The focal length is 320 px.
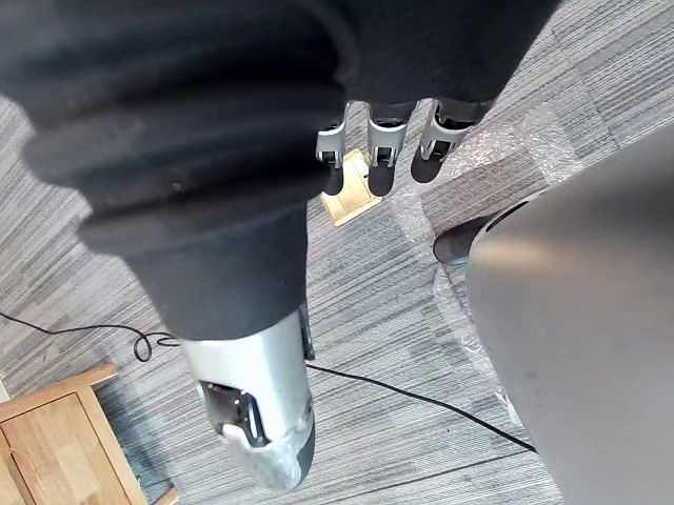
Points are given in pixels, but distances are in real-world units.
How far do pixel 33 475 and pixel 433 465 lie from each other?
0.83 metres

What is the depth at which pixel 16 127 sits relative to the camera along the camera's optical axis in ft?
3.39

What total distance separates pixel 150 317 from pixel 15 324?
0.70 metres

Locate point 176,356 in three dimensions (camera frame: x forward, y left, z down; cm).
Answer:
(86.4, 41.9, 24.9)

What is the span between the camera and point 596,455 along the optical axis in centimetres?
10.9

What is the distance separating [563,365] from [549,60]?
58.8 centimetres

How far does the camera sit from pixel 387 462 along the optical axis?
26.55 inches

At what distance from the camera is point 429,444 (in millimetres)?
641

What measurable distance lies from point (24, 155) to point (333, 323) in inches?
25.85

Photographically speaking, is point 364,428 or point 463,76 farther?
point 364,428

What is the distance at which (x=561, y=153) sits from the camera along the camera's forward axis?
0.51 m

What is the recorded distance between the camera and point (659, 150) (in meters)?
0.09

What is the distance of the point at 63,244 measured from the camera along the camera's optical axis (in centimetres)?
99.7

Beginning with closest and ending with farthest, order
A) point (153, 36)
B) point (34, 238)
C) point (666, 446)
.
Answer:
point (153, 36), point (666, 446), point (34, 238)

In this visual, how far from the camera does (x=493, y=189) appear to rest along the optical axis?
1.791ft

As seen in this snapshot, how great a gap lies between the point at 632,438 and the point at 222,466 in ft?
3.19

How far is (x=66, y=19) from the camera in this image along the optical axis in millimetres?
34

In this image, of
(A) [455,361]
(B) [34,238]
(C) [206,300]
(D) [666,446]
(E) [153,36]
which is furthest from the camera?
(B) [34,238]

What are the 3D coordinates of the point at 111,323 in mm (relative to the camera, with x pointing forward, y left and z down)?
(951, 658, 177)

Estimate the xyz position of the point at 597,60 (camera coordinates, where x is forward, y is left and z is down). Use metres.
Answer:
(0.475, -0.407, -0.311)

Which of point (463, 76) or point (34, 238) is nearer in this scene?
point (463, 76)

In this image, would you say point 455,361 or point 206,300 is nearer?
point 206,300

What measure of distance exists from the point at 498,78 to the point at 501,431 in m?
0.69
